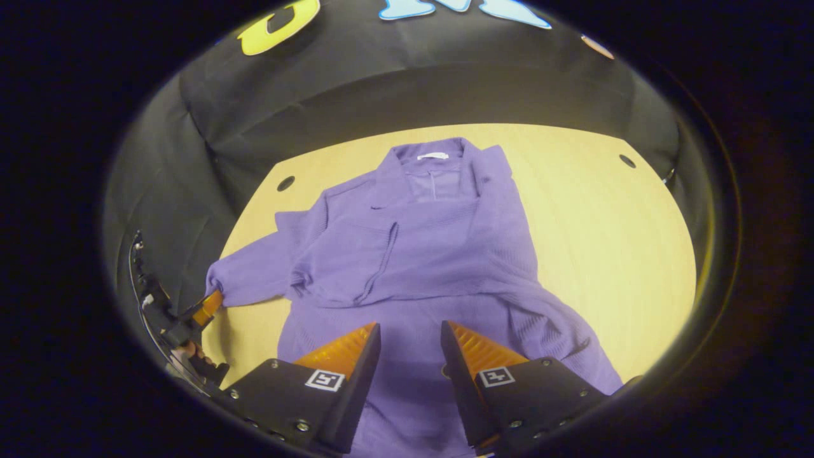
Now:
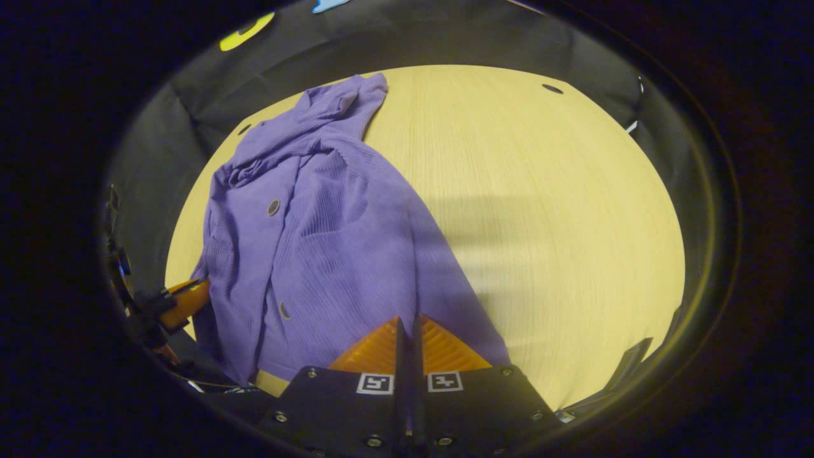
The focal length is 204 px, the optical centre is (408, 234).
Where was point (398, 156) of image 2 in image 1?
[575, 293]
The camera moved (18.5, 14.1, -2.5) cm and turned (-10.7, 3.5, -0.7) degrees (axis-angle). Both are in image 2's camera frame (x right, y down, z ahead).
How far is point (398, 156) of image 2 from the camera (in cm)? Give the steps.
Same point in image 1: (575, 293)
Lens distortion: too large to triangulate
Estimated depth ≈ 20.8 cm
